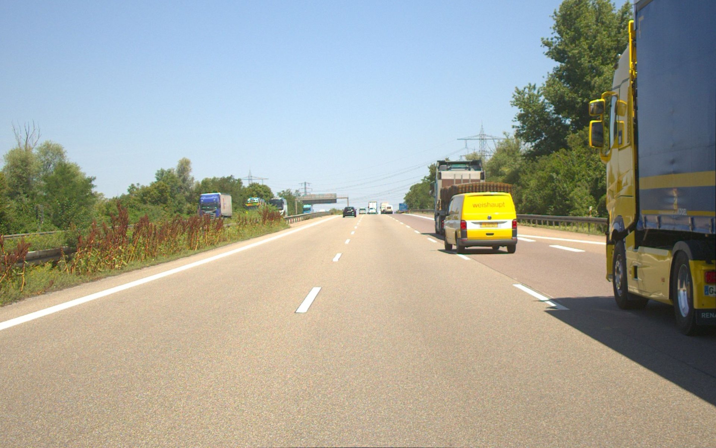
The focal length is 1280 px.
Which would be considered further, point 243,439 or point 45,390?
point 45,390

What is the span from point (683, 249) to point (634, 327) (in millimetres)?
1126

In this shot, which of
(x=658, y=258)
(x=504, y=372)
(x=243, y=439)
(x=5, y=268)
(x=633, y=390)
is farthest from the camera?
(x=5, y=268)

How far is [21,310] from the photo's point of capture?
1927 centimetres

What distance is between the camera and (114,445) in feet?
26.7

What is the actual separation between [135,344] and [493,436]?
6.69 meters

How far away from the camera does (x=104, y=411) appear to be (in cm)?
954

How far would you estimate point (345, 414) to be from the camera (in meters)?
9.25

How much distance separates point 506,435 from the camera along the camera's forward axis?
829cm

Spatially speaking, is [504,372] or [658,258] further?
[658,258]

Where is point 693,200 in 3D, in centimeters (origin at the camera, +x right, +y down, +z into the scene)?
(376, -21, 1425)

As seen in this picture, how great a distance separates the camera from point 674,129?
49.2ft

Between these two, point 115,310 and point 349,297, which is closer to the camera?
point 115,310

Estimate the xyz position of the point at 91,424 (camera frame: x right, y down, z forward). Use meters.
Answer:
(-1.85, 1.43, 8.96)

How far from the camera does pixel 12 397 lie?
406 inches

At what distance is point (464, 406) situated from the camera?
959cm

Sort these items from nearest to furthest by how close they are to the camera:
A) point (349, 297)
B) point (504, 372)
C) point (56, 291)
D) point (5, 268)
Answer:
point (504, 372)
point (349, 297)
point (5, 268)
point (56, 291)

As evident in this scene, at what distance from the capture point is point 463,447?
315 inches

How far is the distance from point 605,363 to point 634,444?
4146 millimetres

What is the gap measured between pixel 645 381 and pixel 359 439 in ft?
10.7

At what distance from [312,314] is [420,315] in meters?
1.54

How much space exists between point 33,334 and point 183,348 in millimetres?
2772

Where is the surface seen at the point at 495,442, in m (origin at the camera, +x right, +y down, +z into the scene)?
(0.89, 1.41, 8.12)
